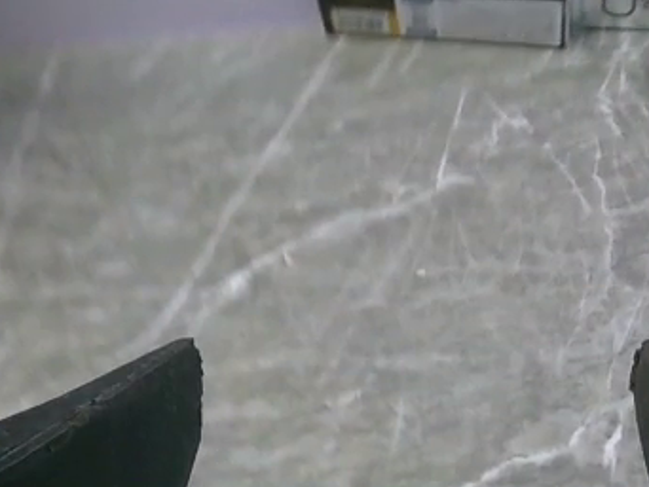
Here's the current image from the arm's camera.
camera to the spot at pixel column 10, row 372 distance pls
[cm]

approx. 40.7cm

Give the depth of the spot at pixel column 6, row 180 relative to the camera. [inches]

approx. 20.9in

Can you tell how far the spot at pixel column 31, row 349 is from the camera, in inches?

approx. 16.4in

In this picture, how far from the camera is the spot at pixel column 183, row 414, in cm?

approx. 14.1cm

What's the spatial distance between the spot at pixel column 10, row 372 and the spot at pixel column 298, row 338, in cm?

approx. 14.9cm

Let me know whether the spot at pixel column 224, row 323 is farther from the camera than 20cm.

yes

